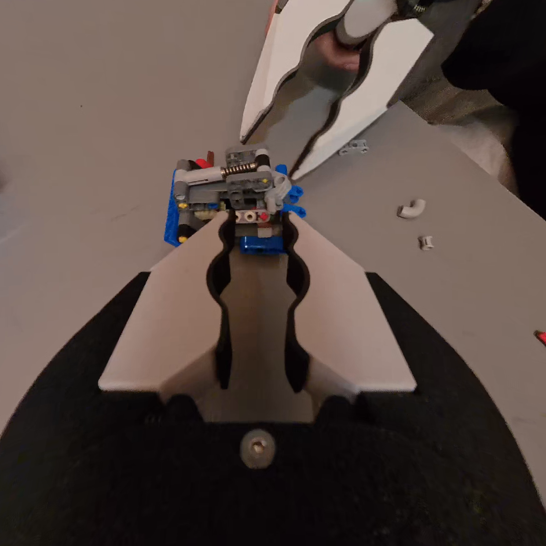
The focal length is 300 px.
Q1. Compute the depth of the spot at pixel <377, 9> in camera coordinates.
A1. 15.7 cm or so.

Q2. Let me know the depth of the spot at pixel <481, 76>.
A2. Maybe 27.5 cm.

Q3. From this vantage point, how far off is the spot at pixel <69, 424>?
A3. The camera is 5.8 cm from the spot at pixel <69, 424>.

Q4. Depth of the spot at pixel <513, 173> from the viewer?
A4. Maybe 29.7 cm.

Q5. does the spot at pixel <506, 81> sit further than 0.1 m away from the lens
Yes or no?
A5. yes

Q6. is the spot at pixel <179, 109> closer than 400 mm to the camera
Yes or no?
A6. yes

